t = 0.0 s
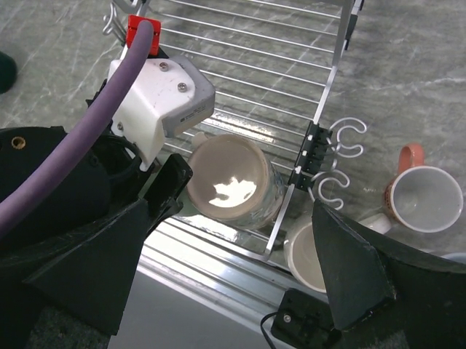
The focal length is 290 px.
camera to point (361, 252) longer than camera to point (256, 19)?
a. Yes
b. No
b.
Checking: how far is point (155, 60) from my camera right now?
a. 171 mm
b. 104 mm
a.
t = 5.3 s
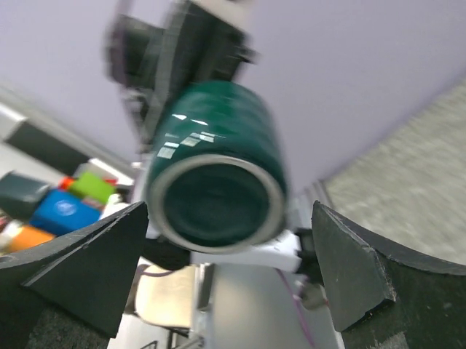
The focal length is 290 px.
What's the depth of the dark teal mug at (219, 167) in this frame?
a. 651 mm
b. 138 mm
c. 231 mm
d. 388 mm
b.
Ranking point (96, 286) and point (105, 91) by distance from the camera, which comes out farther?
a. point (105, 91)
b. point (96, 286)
a.
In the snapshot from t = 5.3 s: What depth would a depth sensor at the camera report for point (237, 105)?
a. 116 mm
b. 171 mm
b.
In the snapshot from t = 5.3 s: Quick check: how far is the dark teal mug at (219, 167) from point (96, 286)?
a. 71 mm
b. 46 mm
a.
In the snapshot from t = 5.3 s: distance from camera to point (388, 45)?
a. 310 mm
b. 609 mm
b.
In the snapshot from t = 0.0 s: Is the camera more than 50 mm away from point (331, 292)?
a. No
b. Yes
b.
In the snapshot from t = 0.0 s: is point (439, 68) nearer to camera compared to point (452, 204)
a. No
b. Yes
a.
